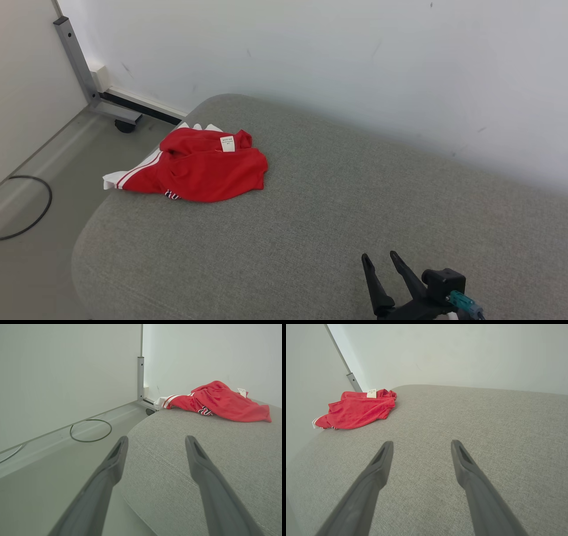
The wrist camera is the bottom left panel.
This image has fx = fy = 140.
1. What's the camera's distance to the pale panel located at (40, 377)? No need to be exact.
approx. 0.59 meters
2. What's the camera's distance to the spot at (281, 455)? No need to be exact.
approx. 0.23 meters
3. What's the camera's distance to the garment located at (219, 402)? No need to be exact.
approx. 0.34 meters
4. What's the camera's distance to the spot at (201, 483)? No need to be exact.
approx. 0.08 meters
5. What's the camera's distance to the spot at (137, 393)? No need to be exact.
approx. 1.03 meters
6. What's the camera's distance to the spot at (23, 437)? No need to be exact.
approx. 0.62 meters
